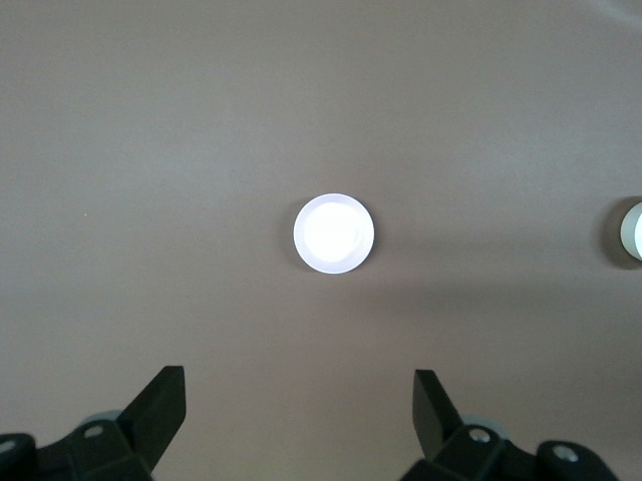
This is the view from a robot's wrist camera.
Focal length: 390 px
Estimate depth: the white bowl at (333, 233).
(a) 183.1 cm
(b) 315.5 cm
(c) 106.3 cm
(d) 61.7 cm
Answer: d
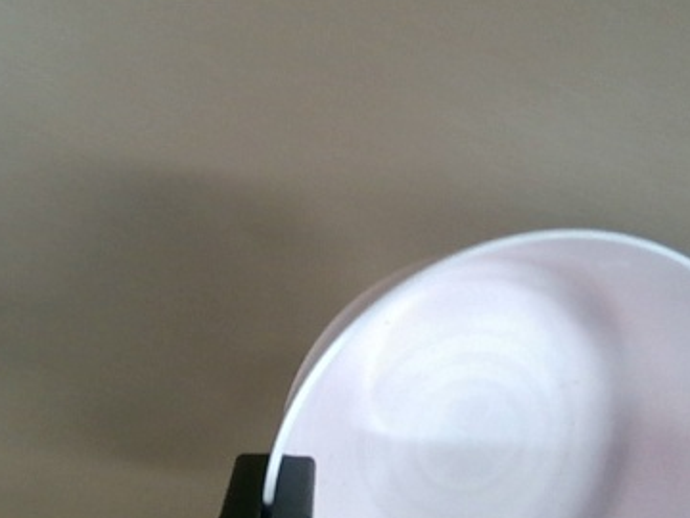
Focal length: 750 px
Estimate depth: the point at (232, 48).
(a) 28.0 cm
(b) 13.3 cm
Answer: a
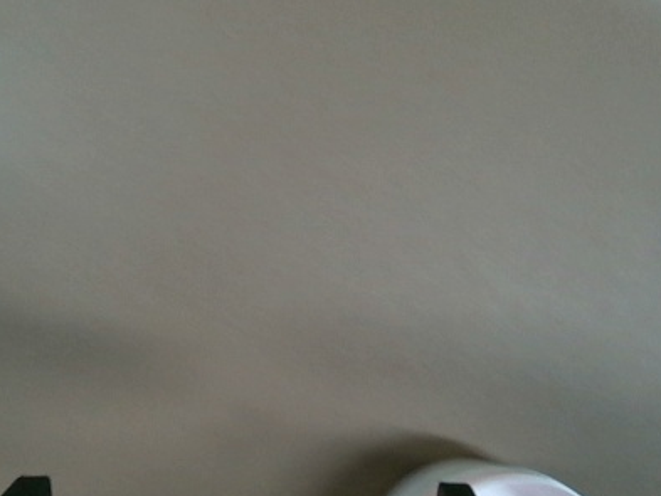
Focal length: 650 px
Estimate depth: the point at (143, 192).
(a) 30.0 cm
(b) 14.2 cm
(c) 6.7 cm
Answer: a
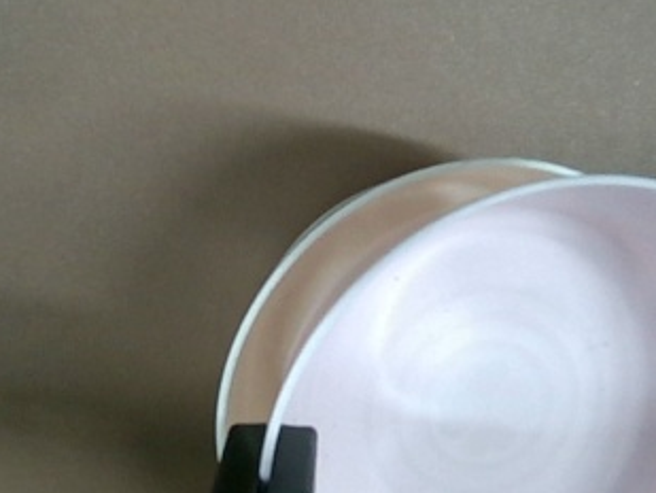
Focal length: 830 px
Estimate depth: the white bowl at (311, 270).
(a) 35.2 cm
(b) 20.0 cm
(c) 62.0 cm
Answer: b
